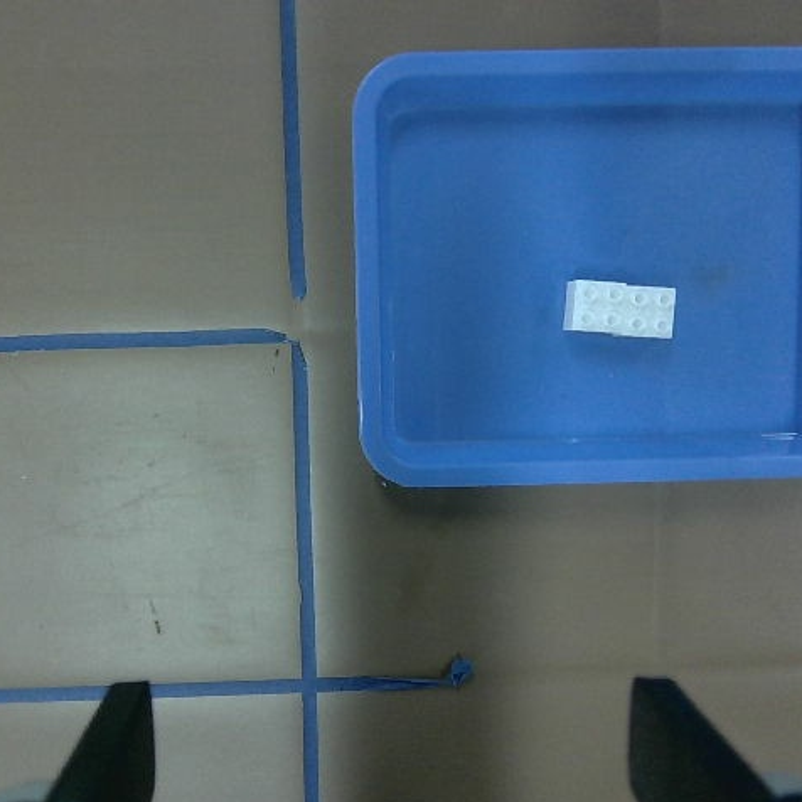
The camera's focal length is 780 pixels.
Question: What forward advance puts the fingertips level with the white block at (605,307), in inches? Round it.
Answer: 14 inches

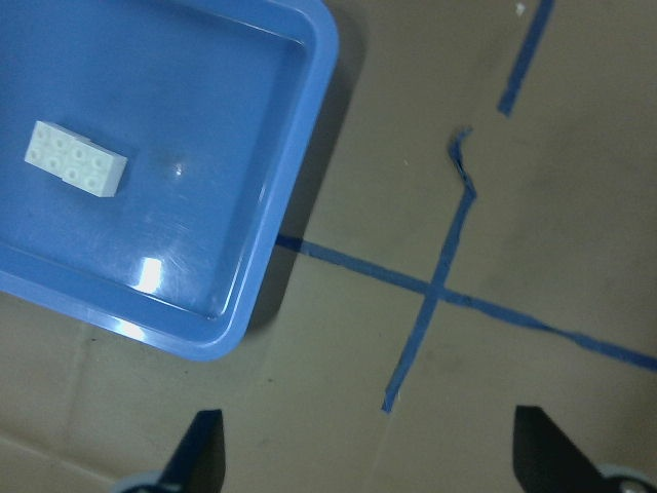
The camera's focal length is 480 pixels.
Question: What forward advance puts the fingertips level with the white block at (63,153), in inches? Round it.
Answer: 8 inches

